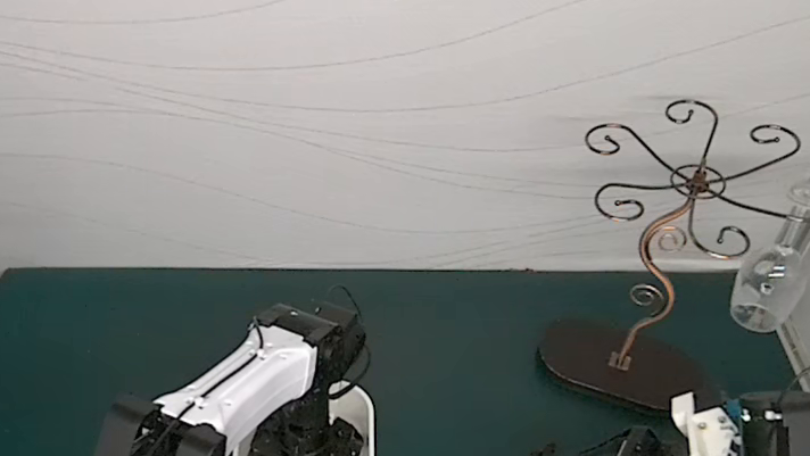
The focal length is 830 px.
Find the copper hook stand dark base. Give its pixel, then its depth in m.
(638, 361), 1.109 m
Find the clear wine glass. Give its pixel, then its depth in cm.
(766, 284), 90.5 cm
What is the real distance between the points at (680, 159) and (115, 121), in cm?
68.6
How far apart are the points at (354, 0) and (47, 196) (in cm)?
50.6
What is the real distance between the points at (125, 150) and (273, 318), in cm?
45.1
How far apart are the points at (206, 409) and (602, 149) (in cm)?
54.8
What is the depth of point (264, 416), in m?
0.703
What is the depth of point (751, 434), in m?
0.642
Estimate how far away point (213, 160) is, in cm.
110.8
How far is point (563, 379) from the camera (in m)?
1.100
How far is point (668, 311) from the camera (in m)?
1.014
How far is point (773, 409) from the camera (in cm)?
62.7
